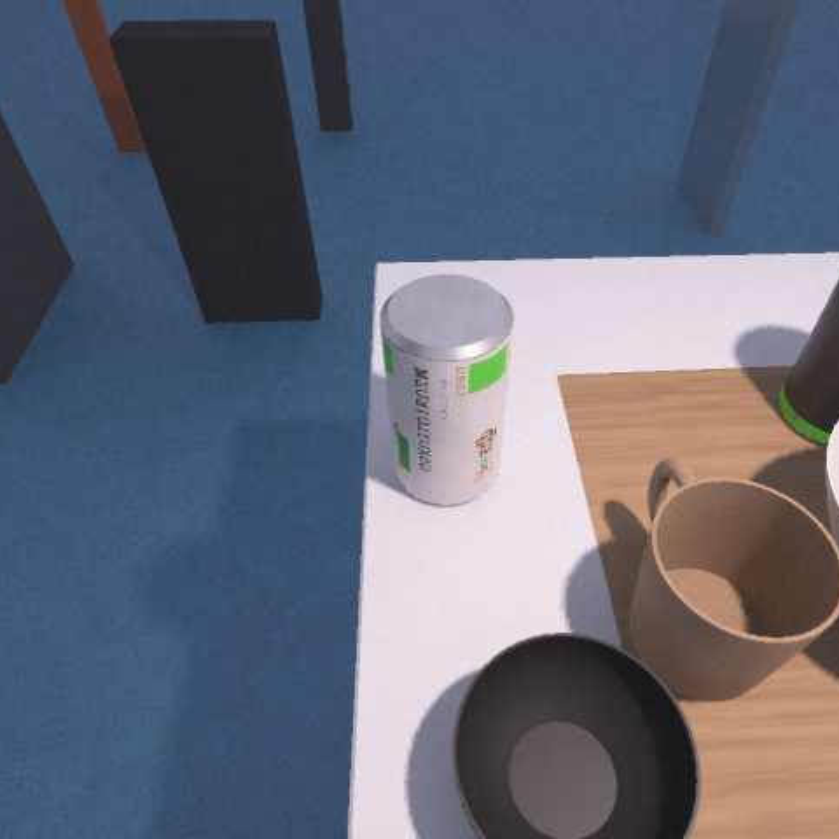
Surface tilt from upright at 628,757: 53°
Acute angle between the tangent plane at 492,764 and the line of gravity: 51°
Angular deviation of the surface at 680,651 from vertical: 4°
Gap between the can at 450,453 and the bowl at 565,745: 10 cm
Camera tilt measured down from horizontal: 47°
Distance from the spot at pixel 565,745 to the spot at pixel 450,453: 15 cm
